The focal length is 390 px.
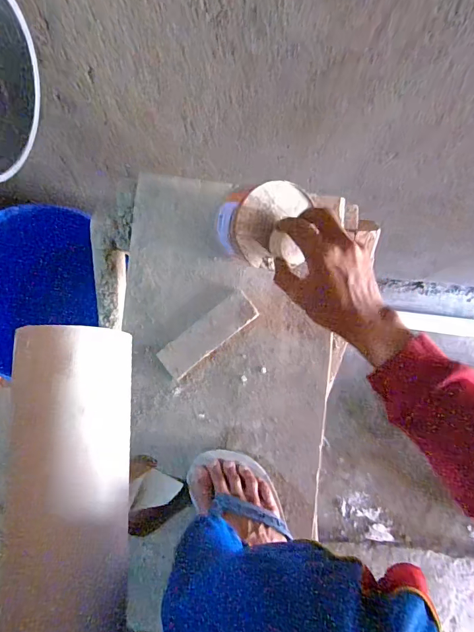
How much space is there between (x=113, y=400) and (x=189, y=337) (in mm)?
251

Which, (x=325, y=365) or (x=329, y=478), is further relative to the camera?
(x=329, y=478)

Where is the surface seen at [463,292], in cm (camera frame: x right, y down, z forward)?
(137.8, -13.3, 255.2)

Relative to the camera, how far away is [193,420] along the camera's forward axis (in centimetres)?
54.0

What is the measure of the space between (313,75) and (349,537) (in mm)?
2416

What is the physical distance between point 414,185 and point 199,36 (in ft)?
2.378

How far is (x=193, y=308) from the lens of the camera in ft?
1.802

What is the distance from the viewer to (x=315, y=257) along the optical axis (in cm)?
38.6

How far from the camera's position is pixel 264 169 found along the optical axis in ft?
3.414

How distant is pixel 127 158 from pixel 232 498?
2.784 feet

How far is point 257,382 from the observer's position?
551 mm

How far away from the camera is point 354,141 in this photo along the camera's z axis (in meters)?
0.941

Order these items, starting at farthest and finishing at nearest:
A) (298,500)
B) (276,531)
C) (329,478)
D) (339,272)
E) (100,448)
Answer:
(329,478)
(298,500)
(276,531)
(339,272)
(100,448)

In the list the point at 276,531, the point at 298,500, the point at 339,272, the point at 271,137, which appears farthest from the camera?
the point at 271,137

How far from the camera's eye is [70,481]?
0.861 ft

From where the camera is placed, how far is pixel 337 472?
2.453m

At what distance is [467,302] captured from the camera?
2.621 metres

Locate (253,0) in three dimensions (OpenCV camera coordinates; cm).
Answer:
(2.1, -45.4, 59.9)

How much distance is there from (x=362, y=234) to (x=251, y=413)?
305 mm

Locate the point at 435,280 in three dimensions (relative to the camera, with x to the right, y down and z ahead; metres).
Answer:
(1.179, -0.201, 2.482)

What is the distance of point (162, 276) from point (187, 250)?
0.050 metres

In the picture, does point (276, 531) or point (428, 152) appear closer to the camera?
point (276, 531)
